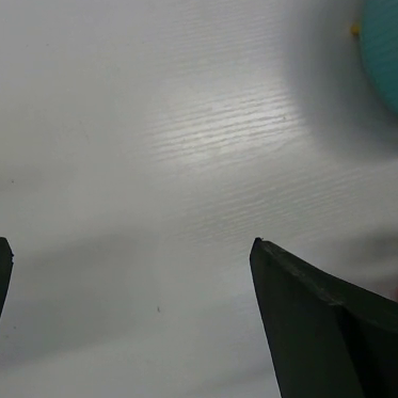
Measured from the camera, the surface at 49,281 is 28 centimetres away.
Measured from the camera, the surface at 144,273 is 29 centimetres away.
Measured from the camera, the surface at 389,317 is 8 centimetres away.
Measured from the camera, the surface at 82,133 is 27 centimetres away.
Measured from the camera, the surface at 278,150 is 30 centimetres away.
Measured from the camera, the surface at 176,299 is 30 centimetres away.
